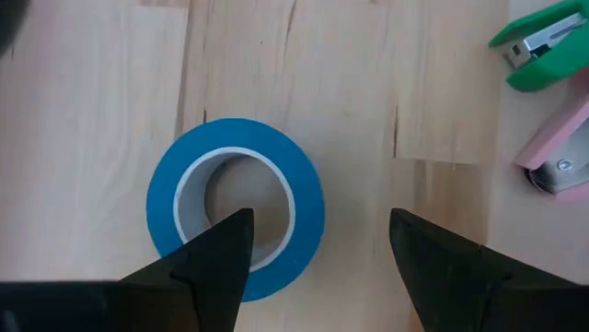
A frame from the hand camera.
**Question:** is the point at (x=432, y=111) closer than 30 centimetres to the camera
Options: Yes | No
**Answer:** Yes

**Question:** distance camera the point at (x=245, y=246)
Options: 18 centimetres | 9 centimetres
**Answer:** 9 centimetres

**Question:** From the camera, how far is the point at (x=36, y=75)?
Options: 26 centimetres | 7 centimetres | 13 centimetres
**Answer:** 13 centimetres

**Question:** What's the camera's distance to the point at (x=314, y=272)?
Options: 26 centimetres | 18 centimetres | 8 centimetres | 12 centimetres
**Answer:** 12 centimetres

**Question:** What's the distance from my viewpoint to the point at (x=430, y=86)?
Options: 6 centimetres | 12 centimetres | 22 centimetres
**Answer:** 12 centimetres

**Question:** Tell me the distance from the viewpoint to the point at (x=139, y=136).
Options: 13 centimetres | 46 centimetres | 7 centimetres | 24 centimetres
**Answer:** 13 centimetres

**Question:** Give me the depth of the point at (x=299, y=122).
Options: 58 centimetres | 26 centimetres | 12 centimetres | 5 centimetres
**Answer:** 12 centimetres

